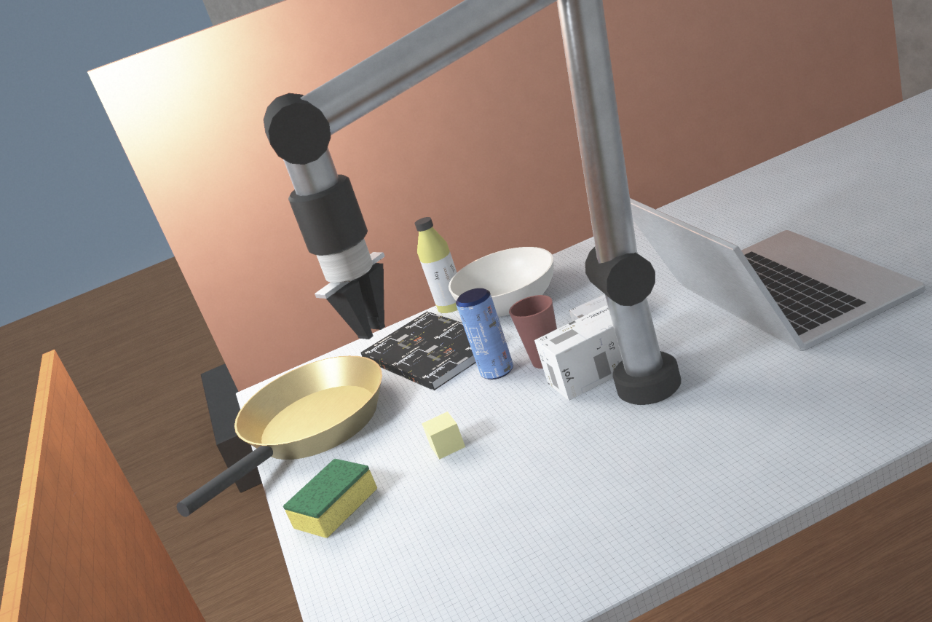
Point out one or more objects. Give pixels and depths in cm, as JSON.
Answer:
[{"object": "can", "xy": [484, 333], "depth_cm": 143.4}, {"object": "pan", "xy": [299, 416], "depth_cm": 154.6}]

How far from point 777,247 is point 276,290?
96.4 centimetres

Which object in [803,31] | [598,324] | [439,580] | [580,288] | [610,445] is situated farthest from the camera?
[803,31]

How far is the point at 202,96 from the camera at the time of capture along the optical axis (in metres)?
1.788

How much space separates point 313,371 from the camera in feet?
5.275

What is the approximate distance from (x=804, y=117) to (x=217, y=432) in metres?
2.039

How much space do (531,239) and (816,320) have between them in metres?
0.865

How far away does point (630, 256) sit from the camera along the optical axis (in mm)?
1206

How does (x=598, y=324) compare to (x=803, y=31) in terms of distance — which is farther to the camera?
(x=803, y=31)

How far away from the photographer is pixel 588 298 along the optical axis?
1617 millimetres

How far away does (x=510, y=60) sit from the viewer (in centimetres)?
195.9

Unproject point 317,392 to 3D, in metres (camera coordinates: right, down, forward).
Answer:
(-0.245, 0.135, 1.601)

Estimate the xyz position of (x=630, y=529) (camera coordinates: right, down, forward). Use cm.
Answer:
(18.3, 24.3, 108.5)

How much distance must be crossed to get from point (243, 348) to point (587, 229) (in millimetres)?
778

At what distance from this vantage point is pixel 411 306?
206.0cm

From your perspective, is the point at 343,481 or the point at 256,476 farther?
the point at 256,476

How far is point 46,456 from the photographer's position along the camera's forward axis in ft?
4.178

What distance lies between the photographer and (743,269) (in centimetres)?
122.3
